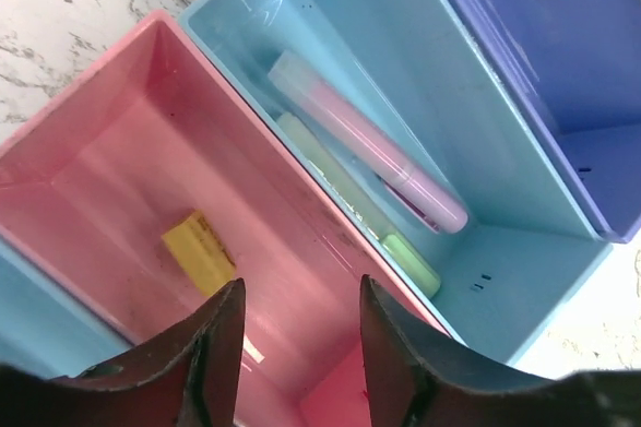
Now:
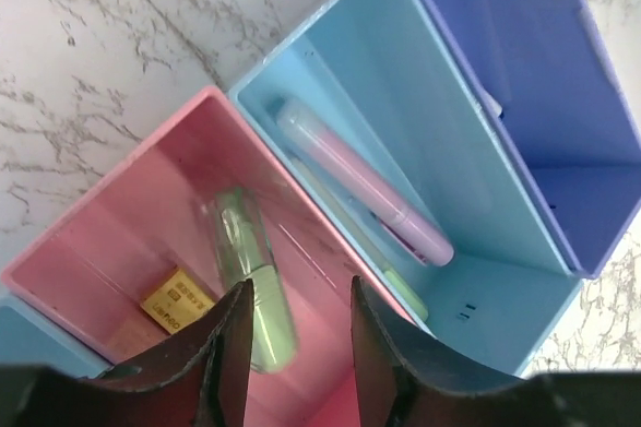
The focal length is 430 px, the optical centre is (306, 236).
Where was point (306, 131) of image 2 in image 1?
[297, 82]
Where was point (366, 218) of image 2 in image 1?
[371, 181]
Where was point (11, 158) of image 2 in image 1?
[13, 111]
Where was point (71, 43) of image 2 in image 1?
[68, 0]
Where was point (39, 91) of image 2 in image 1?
[39, 47]
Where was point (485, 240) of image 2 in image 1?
[504, 205]
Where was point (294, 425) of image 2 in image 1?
[294, 395]
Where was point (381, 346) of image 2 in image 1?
on the gripper
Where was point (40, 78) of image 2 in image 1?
[40, 34]
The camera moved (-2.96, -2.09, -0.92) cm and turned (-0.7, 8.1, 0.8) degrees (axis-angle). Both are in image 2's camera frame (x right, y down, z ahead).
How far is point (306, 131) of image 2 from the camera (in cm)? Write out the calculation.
Same point in image 1: (297, 82)
Lens distortion: small
With the camera's turn undone = (297, 82) rotated by (0.7, -8.1, -0.8) degrees = (233, 74)
Shift in x = 233 - 306 = -73 px
Pixels from centre = 233 - 306 = -73 px
Depth = (focal length * move right - pixels from centre * move ahead) / shift = (430 * (-2.96) - (-73) * (-0.92)) / (-73) = (-1272.8 - 67.16) / (-73) = -1339.96 / (-73) = 18.4 cm
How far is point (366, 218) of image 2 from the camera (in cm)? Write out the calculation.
Same point in image 1: (371, 181)
Lens distortion: small
With the camera's turn undone = (371, 181) rotated by (0.7, -8.1, -0.8) degrees = (309, 176)
Shift in x = 309 - 366 = -57 px
Pixels from centre = 309 - 306 = 3 px
Depth = (focal length * move right - pixels from centre * move ahead) / shift = (430 * (-2.96) - 3 * (-0.92)) / (-57) = (-1272.8 - (-2.76)) / (-57) = -1270.04 / (-57) = 22.3 cm
